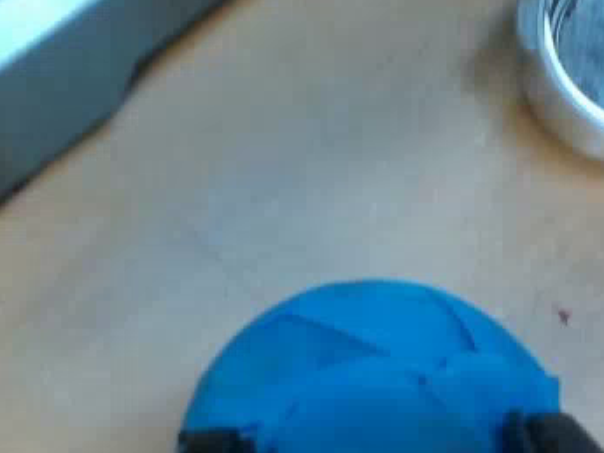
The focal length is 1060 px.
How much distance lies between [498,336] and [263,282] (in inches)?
5.84

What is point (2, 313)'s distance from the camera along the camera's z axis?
268 mm

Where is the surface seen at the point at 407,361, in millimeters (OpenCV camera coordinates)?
(12, 15, 120)

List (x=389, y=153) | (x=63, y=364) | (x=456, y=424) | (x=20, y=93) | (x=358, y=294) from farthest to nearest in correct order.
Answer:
(x=389, y=153) → (x=63, y=364) → (x=20, y=93) → (x=358, y=294) → (x=456, y=424)

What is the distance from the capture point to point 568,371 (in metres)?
0.271

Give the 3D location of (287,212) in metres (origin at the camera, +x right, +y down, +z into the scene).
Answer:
(-0.004, -0.004, 0.280)

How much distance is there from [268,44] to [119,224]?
6.4cm

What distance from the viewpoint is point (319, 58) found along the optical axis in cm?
29.3

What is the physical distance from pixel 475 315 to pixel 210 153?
162 millimetres

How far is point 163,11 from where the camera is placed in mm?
256

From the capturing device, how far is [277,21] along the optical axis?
0.295m

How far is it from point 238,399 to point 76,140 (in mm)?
172

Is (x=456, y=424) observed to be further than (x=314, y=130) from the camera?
No

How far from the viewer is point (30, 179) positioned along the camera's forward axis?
27.8 cm

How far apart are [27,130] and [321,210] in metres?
0.077

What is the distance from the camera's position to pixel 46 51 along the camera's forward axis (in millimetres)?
237

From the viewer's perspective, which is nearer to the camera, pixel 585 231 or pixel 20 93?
pixel 20 93

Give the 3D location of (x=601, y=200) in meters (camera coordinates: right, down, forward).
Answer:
(0.081, -0.007, 0.285)

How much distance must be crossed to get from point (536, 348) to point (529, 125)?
0.062m

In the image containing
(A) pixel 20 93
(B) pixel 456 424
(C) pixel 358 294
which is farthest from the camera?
(A) pixel 20 93

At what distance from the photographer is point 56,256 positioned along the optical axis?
0.273 meters

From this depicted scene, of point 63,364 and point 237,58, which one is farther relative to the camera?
point 237,58

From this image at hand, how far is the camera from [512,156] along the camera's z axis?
28.7 centimetres
